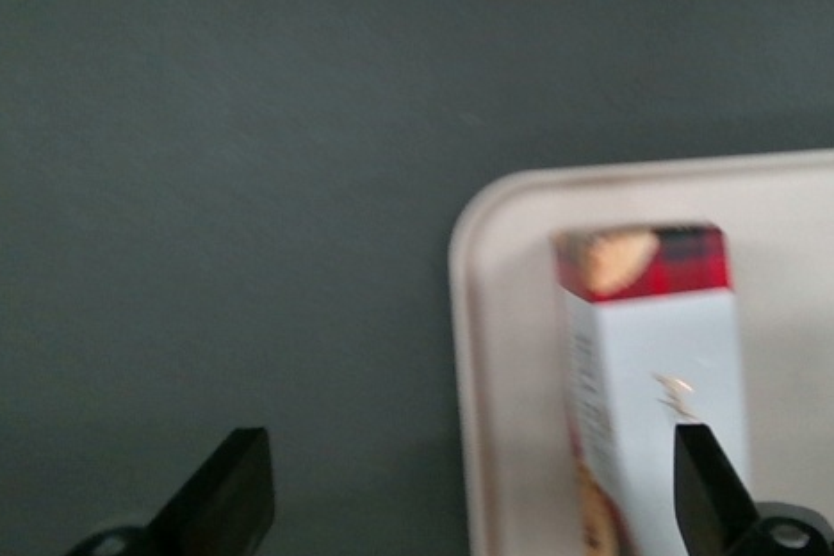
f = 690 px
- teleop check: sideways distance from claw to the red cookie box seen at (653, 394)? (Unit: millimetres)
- right: 51 mm
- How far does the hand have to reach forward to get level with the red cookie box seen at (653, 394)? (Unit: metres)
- 0.033 m
